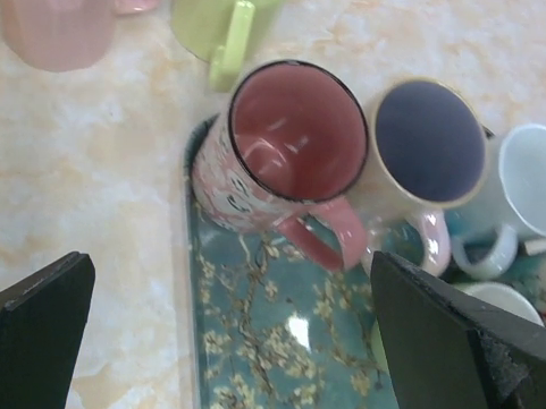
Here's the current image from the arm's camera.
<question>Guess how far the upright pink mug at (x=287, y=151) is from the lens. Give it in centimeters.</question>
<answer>37.1</answer>
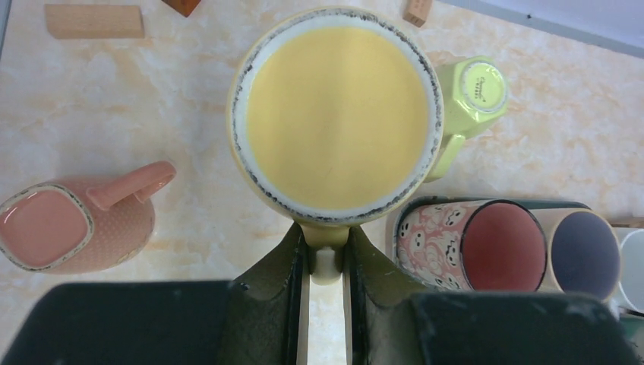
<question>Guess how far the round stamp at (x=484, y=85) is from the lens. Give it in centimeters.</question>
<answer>29.1</answer>
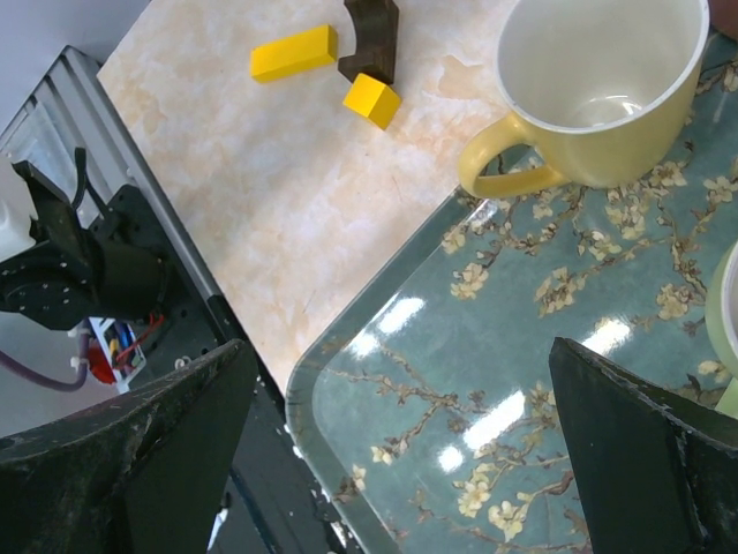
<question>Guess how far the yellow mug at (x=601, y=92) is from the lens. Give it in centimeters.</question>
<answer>26.4</answer>
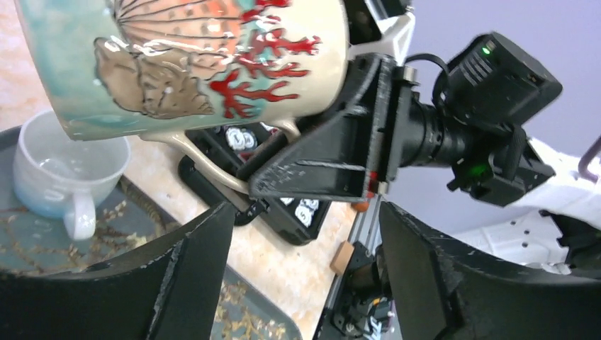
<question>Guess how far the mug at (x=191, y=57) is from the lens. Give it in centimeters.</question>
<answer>12.9</answer>
